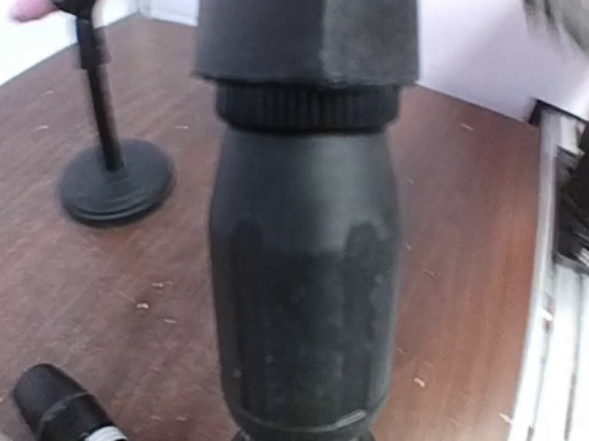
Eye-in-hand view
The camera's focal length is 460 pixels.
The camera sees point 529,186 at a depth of 454 millimetres.
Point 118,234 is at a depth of 372 millimetres.
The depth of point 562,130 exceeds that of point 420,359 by 239 millimetres.
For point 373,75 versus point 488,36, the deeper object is point 488,36.
